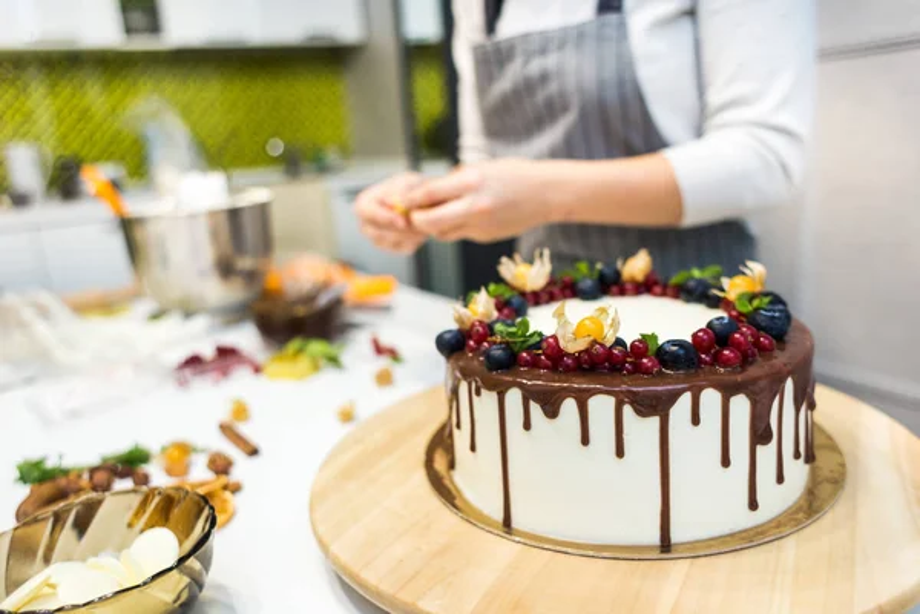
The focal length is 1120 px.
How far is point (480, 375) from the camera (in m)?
1.065
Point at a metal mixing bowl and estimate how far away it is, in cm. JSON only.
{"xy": [204, 254], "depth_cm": 160.6}
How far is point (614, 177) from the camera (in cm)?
127.9
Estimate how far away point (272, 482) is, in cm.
115.8
